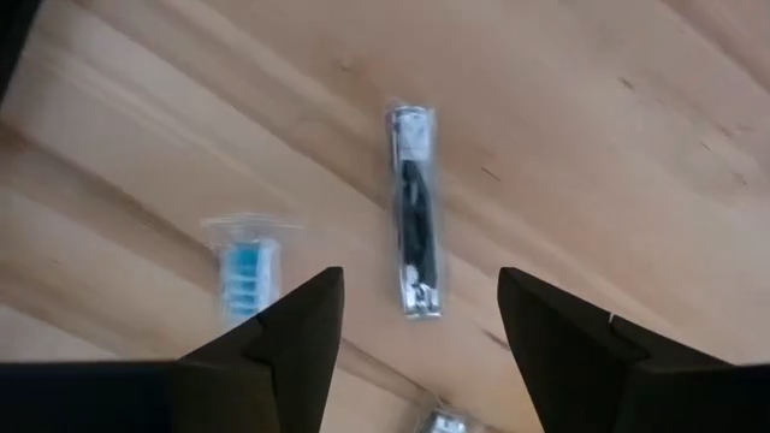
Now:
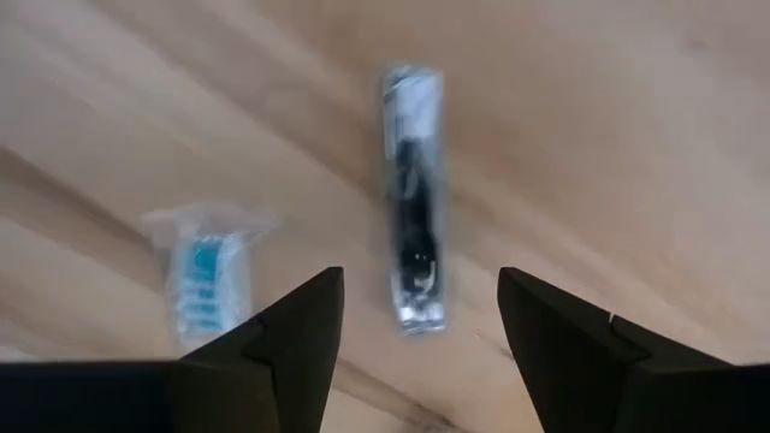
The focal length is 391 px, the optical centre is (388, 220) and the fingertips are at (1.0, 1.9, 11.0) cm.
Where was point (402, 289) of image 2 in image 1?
[405, 280]
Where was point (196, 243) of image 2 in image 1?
[241, 244]
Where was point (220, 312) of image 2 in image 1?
[259, 300]
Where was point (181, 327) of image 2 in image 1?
[227, 313]
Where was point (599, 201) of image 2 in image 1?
[568, 210]
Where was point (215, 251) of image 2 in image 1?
[257, 250]
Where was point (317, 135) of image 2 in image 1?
[338, 157]
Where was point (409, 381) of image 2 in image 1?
[410, 363]
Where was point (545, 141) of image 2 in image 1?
[521, 162]
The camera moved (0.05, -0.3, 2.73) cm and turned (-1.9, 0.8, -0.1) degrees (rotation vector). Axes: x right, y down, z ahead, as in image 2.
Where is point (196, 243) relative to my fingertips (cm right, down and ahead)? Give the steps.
Match in image 1: (241, 244)
Lens distortion: small
With the camera's turn undone = (241, 244) rotated by (1.9, -0.8, 0.1) degrees = (235, 231)
Shift in x = 235 − 196 = 39 px
Pixels from centre = 235 − 388 = -153 px
Depth = (focal length × move right − pixels from centre × move ahead) ÷ shift = (391 × 0.05 − (-153) × 2.73) ÷ 39 = (19.55 − (-417.69)) ÷ 39 = 437.24 ÷ 39 = 11.2 cm
Right of the camera = (x − centre x) × depth ÷ focal length = (196 − 388) × 11.2 ÷ 391 = -5.5 cm
Down from the camera = (y − centre y) × depth ÷ focal length = (243 − 220) × 11.2 ÷ 391 = 0.7 cm
Offset = (right, down, depth) − fingertips = (-5.5, 0.7, 11.2) − (1.0, 1.9, 11.0) = (-6.5, -1.2, 0.2) cm
Would closing now pinch that exact spot? no
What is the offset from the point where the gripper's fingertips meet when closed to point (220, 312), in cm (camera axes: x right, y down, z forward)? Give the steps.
Match in image 1: (259, 300)
Lens distortion: small
With the camera's turn undone = (259, 300) rotated by (1.9, -0.8, 0.1) degrees = (254, 287)
Shift in x = 254 − 220 = 34 px
Pixels from centre = 254 − 388 = -134 px
Depth = (focal length × move right − pixels from centre × move ahead) ÷ shift = (391 × 0.05 − (-134) × 2.73) ÷ 34 = (19.55 − (-365.82)) ÷ 34 = 385.37 ÷ 34 = 11.3 cm
Right of the camera = (x − centre x) × depth ÷ focal length = (220 − 388) × 11.3 ÷ 391 = -4.9 cm
Down from the camera = (y − centre y) × depth ÷ focal length = (312 − 220) × 11.3 ÷ 391 = 2.7 cm
Offset = (right, down, depth) − fingertips = (-4.9, 2.7, 11.3) − (1.0, 1.9, 11.0) = (-5.9, 0.8, 0.3) cm
Would closing now pinch that exact spot? no
